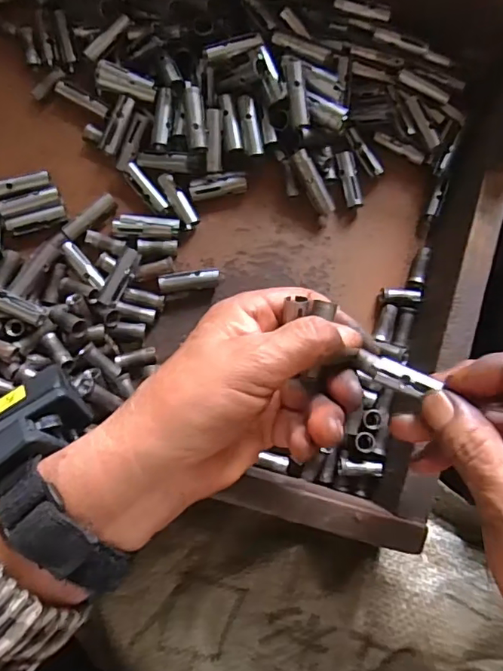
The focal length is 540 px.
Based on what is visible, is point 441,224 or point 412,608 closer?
point 412,608

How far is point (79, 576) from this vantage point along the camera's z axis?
0.22 metres

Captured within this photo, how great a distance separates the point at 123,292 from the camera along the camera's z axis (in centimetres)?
32.5

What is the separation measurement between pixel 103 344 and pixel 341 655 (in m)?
0.23

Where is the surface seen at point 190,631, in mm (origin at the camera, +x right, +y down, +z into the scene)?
(-35, 171, 315)

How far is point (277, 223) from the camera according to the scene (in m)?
0.35

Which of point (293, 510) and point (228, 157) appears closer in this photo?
point (293, 510)

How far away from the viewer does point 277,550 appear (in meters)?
0.33

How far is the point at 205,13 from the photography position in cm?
31.8

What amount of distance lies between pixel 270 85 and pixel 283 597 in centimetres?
31.2

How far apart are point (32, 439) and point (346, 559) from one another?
0.667ft

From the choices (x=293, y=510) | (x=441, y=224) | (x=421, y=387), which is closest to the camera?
(x=421, y=387)

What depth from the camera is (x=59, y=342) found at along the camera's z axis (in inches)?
12.27

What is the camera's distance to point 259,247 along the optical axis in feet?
1.14

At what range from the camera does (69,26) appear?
1.132ft

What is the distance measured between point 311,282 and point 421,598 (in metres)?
0.20

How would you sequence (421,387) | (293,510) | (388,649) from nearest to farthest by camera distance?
(421,387), (293,510), (388,649)

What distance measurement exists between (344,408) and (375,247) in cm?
15.5

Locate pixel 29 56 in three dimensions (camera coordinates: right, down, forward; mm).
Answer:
(-144, -180, 342)

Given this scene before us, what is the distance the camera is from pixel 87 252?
33.0 cm

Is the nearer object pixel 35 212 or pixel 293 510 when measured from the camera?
pixel 293 510

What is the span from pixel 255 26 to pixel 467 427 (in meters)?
0.27

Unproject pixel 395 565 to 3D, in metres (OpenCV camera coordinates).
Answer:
(0.086, 0.138, 0.324)
